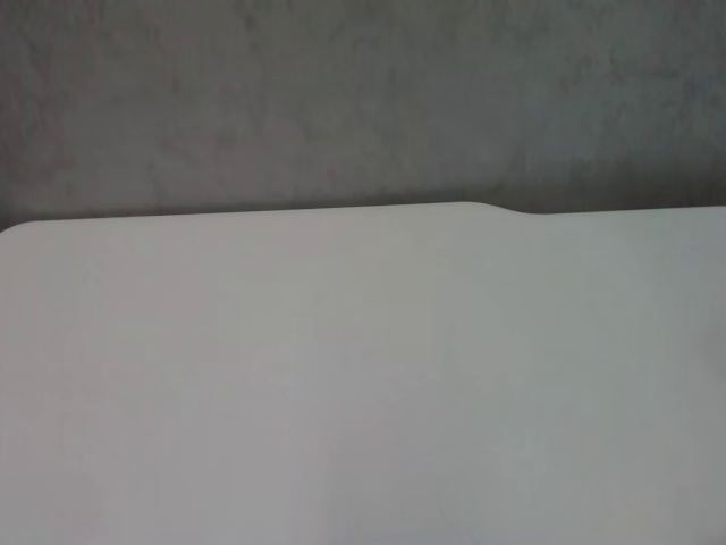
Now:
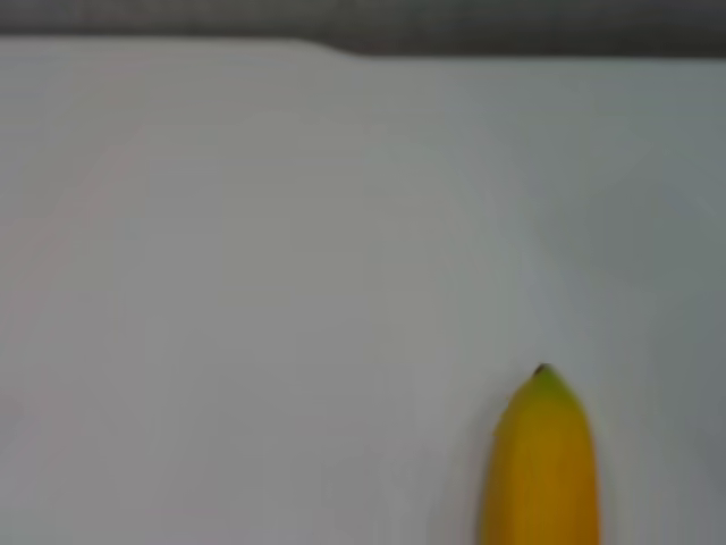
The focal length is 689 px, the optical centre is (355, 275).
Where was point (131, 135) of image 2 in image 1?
[337, 304]
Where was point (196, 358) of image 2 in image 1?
[420, 515]
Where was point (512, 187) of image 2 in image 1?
[688, 348]
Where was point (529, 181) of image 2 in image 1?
[703, 341]
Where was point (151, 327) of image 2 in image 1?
[377, 484]
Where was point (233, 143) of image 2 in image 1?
[423, 309]
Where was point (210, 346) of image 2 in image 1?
[430, 504]
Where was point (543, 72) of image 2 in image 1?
[702, 229]
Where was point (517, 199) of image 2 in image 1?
[695, 360]
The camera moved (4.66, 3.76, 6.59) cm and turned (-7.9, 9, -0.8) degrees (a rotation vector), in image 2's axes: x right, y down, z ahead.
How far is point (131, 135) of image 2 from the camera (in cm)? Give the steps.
Same point in image 1: (337, 304)
Lens distortion: small
With the camera's turn undone = (337, 304) rotated by (7.9, -9, 0.8) degrees = (227, 207)
Disparity in x = 227 - 131 = 96 px
Pixels from centre = 227 - 355 = -128 px
Depth = (focal length × move right - pixels from centre × move ahead) / disparity = (689 × 4.66 - (-128) × 6.59) / 96 = (3210.74 - (-843.52)) / 96 = 4054.26 / 96 = 42.2 cm
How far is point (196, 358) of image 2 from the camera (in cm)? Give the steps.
Same point in image 1: (420, 515)
Lens distortion: small
With the camera's turn undone = (420, 515) rotated by (7.9, -9, 0.8) degrees = (308, 412)
Disparity in x = 308 - 196 = 112 px
Pixels from centre = 308 - 355 = -47 px
Depth = (focal length × move right - pixels from centre × move ahead) / disparity = (689 × 4.66 - (-47) × 6.59) / 112 = (3210.74 - (-309.73)) / 112 = 3520.47 / 112 = 31.4 cm
